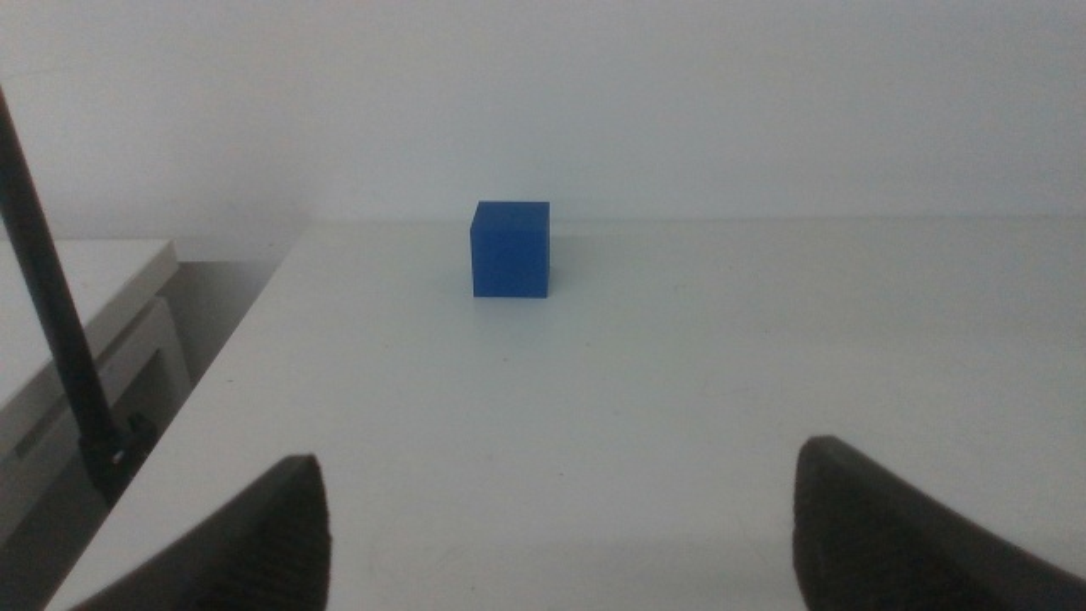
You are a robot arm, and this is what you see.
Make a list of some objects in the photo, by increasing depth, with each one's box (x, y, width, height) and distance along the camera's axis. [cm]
- white side table: [49, 219, 1037, 392]; 40.1 cm
- black metal pole: [0, 88, 156, 418]; 46.0 cm
- blue cube: [470, 202, 80, 97]; 50.9 cm
- white side table: [0, 239, 190, 302]; 55.3 cm

